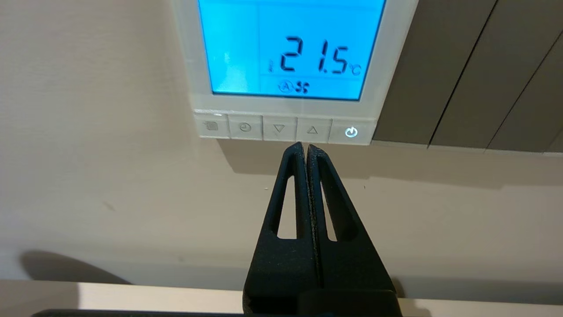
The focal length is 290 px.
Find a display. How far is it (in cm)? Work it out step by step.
Location: (290, 46)
Endpoints: (205, 50), (371, 50)
Apparent span = 371 − 205 = 166 px
True span ≈ 6.5 cm
Depth = focal length × true span ÷ apparent span = 290 × 6.5 ÷ 166 = 11.4 cm
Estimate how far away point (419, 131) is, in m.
0.14
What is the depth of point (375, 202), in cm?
20.6
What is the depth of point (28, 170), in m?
0.20
